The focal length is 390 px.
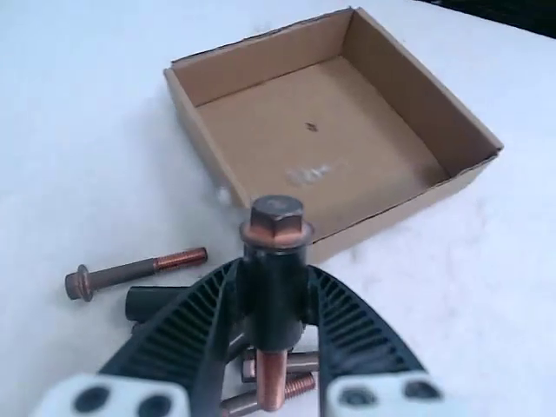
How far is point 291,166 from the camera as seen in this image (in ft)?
0.867

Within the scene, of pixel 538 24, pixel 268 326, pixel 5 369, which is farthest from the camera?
pixel 538 24

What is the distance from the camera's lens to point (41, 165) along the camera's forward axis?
25.6 cm

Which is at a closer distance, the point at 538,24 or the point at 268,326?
the point at 268,326

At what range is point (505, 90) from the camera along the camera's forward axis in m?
0.317

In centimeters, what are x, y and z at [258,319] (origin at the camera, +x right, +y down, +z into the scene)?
(-0.9, 3.5, 12.6)

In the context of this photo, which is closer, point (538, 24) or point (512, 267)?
point (512, 267)

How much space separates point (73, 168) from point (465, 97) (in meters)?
0.291

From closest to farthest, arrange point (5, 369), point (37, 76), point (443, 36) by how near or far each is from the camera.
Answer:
1. point (5, 369)
2. point (37, 76)
3. point (443, 36)

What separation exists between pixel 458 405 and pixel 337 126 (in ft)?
0.769

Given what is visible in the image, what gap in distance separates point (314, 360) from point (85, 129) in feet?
0.708

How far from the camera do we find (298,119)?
0.285m

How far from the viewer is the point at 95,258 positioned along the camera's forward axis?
0.226m

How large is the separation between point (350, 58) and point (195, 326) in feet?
0.891

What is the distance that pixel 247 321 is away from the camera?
12.9cm

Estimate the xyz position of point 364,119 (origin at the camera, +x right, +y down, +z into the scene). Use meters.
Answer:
(0.056, -0.066, 0.289)

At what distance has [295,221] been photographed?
0.114 meters

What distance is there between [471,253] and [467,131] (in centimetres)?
7.5

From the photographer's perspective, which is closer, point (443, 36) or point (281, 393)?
point (281, 393)

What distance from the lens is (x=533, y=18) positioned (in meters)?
0.549

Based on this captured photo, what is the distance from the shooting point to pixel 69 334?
20.5 cm

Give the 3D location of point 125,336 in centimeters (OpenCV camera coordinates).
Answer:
(-8.5, 6.7, 20.6)

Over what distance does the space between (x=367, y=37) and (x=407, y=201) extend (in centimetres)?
13.8
